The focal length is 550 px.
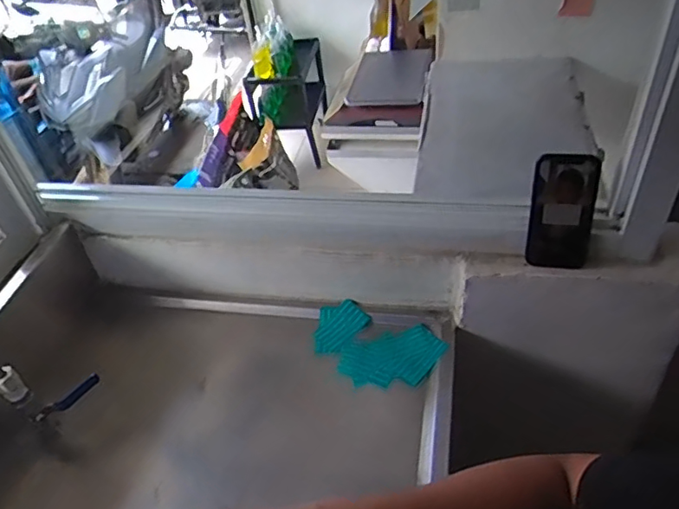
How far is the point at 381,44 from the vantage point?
5.951 ft

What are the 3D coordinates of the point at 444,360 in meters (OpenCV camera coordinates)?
(0.144, 0.146, 0.759)

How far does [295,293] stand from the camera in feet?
2.823

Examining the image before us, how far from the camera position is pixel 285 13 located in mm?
2381

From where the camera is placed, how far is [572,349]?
768mm

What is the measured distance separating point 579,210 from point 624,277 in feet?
0.358

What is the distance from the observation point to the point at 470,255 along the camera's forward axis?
73.9 cm

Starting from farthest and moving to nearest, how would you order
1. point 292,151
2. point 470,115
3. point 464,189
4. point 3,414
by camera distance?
1. point 292,151
2. point 470,115
3. point 464,189
4. point 3,414

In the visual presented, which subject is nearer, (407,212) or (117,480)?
(407,212)

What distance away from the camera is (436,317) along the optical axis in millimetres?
812

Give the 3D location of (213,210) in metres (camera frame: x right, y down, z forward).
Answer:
(-0.184, -0.064, 0.807)

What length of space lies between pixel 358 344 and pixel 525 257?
0.874 ft

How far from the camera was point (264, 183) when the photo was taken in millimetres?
2035

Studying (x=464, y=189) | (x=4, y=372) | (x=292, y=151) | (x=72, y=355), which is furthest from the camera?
(x=292, y=151)

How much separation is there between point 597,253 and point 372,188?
36.67 inches

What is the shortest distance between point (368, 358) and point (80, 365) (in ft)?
1.904

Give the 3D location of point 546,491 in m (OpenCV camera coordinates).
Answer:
(0.141, 0.162, 0.378)

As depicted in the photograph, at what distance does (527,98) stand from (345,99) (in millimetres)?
594

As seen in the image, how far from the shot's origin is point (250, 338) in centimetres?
87.6

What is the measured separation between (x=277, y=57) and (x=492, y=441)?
1.732 m

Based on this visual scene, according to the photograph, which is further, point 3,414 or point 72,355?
point 72,355

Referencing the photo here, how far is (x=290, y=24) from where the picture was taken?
94.41 inches
